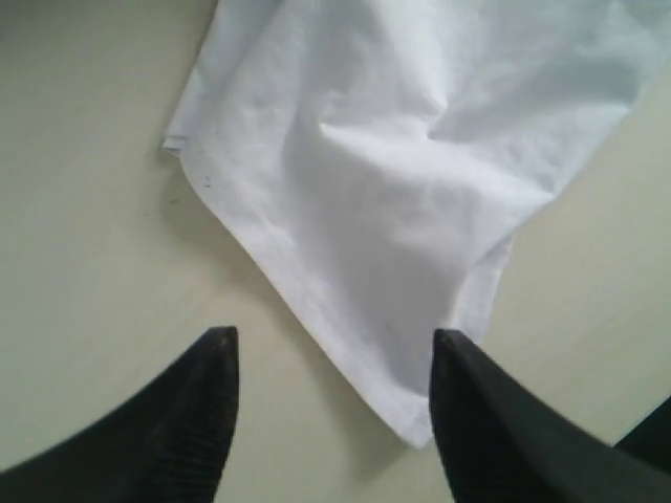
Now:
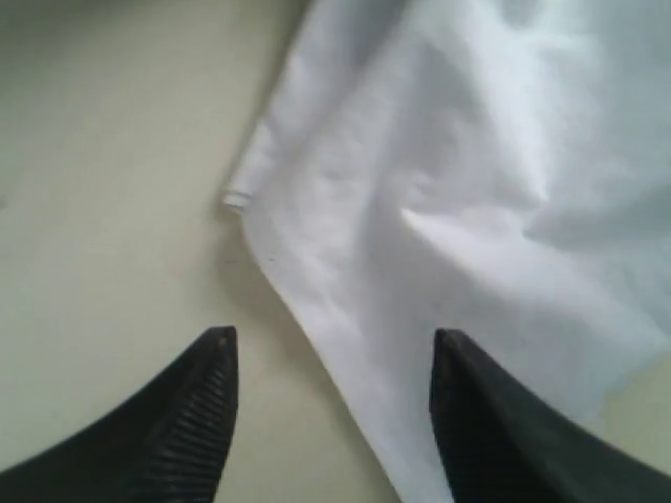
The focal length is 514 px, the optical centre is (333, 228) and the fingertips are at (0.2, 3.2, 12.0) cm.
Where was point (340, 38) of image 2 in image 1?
out of view
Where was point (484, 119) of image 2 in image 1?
[384, 37]
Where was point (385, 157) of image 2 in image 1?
[302, 81]
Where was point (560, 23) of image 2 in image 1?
out of view
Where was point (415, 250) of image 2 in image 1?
[335, 161]
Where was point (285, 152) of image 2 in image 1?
[214, 91]
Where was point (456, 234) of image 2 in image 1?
[368, 141]
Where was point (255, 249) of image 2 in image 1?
[193, 182]
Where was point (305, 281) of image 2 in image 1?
[241, 202]
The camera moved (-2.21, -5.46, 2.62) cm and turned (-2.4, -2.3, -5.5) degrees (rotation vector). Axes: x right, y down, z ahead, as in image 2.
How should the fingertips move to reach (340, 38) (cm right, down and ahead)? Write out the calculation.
In image 1: out of view, so can't triangulate
Depth by eye ≈ 26.1 cm
Right of the camera = (x - centre x) × depth / focal length = (340 - 333) × 26.1 / 514 = 0.4 cm
Down from the camera = (y - centre y) × depth / focal length = (38 - 228) × 26.1 / 514 = -9.6 cm
Offset = (right, down, depth) - fingertips = (0.4, -9.6, 26.1) - (0.2, 3.2, 12.0) = (0.2, -12.8, 14.1) cm
Between the fingers? no
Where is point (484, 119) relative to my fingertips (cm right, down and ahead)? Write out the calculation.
In image 1: (384, 37)
Lens distortion: small
With the camera's turn undone = (384, 37) rotated by (2.4, 2.3, 5.5) degrees = (425, 18)
Disparity in y = 18 - 119 = -101 px
Pixels from centre = 18 - 228 = -210 px
Depth = (focal length × move down - pixels from centre × move ahead) / disparity = (514 × (-5.46) - (-210) × 2.62) / (-101) = (-2806.44 - (-550.2)) / (-101) = -2256.24 / (-101) = 22.3 cm
Right of the camera = (x - centre x) × depth / focal length = (484 - 333) × 22.3 / 514 = 6.6 cm
Down from the camera = (y - centre y) × depth / focal length = (119 - 228) × 22.3 / 514 = -4.7 cm
Offset = (right, down, depth) - fingertips = (6.6, -4.7, 22.3) - (0.2, 3.2, 12.0) = (6.4, -7.9, 10.3) cm
Between the fingers? no
